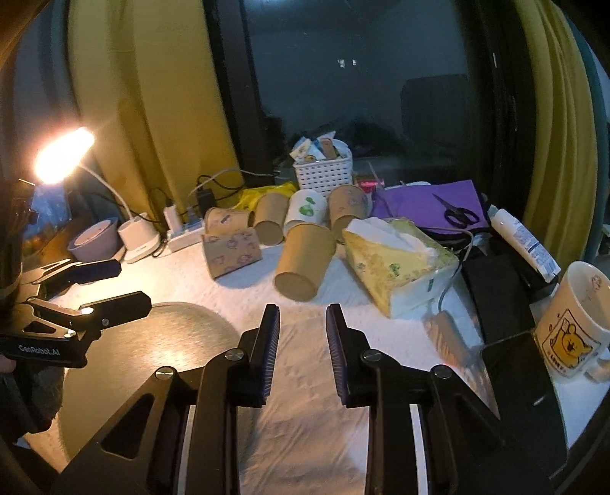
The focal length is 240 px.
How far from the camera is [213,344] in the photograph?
236mm

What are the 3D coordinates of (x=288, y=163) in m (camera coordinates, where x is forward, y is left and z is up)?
(0.547, 0.034, 0.208)

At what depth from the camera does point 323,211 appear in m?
0.393

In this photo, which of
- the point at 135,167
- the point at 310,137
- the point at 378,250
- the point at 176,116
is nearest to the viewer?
the point at 378,250

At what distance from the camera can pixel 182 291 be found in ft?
1.092

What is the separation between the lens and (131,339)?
245 mm

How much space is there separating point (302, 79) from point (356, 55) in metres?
0.170

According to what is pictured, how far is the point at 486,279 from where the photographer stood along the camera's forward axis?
200 millimetres

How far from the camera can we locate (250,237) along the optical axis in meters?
0.341

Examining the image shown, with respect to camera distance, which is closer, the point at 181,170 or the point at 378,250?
the point at 378,250

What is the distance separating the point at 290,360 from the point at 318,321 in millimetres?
56

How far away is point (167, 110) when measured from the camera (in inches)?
14.40

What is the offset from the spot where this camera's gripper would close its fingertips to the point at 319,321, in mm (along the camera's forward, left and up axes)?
(117, -18, -43)

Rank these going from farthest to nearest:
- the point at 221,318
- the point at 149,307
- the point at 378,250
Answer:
the point at 221,318, the point at 378,250, the point at 149,307

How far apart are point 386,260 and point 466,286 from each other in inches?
4.56

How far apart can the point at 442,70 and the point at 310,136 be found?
530mm

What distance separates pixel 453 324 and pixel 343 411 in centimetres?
12.4

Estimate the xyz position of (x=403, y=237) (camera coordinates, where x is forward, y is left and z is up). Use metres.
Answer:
(0.233, -0.108, 0.012)

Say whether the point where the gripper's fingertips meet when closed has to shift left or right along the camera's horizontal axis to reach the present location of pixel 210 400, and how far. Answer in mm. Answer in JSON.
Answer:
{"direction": "left", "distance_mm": 26}

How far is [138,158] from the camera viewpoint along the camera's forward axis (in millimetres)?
410

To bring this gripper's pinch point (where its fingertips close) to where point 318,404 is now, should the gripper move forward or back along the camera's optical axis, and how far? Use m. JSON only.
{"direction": "forward", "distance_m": 0.037}

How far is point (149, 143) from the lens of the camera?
0.411 meters

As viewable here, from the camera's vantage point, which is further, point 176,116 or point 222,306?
point 176,116

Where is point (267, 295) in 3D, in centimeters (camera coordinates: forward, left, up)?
(29.8, 4.4, -6.1)

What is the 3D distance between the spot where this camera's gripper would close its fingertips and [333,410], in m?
0.104

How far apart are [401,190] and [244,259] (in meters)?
0.302

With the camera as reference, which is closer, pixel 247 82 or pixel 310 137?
pixel 247 82
